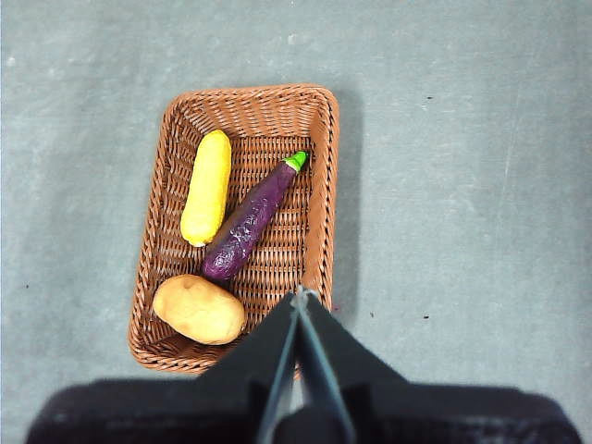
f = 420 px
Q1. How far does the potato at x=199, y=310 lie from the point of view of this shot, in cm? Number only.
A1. 38.5

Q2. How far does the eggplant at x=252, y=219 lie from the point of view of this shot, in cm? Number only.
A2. 41.7

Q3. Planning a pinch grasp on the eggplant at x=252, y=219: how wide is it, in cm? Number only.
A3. 3.4

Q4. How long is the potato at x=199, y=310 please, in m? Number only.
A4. 0.090

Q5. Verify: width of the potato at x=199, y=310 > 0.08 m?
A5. nope

